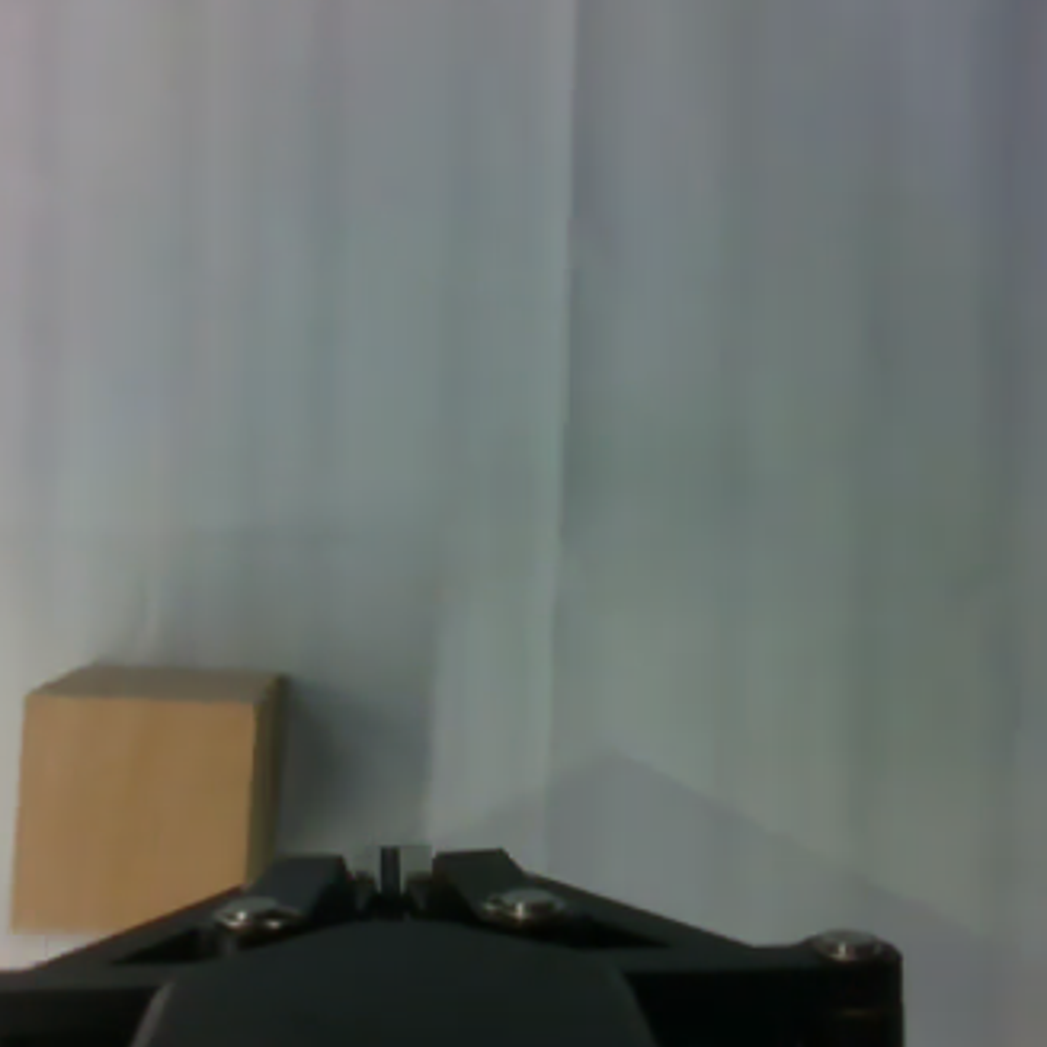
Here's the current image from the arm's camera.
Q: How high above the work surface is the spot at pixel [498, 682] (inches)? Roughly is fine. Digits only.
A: 0
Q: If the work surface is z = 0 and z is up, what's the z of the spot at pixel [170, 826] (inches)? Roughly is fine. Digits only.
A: 2
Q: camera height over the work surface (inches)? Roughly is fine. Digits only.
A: 16
